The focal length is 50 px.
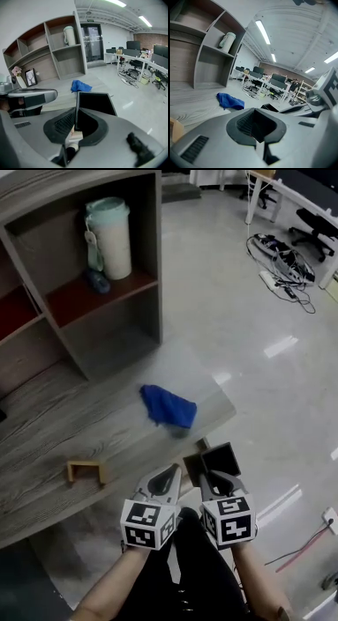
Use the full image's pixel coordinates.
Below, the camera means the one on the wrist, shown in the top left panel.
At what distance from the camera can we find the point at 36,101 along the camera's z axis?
0.066 m

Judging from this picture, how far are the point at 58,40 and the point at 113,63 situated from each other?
3882mm

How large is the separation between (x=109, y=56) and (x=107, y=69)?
1.232 m

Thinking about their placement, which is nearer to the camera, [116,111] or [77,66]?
[77,66]

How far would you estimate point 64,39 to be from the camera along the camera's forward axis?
381mm

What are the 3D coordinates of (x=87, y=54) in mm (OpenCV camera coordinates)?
(269, -1794, 2851)

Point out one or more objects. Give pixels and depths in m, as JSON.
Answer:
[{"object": "black box", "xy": [96, 104], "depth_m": 0.141}]

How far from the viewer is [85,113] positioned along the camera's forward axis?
0.086 m

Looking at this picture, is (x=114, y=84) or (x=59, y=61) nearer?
(x=59, y=61)

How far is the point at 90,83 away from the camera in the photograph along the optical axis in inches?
14.19

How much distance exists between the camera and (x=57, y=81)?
1.463 feet

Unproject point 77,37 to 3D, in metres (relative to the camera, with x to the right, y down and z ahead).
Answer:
(-0.047, -0.412, 0.358)

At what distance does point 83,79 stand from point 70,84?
10.8 centimetres

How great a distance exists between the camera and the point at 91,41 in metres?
2.468

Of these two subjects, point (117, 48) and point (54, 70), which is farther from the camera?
point (117, 48)

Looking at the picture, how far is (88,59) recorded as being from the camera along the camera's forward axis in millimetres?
3050

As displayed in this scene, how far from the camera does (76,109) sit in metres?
0.106

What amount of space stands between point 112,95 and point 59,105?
27.3cm
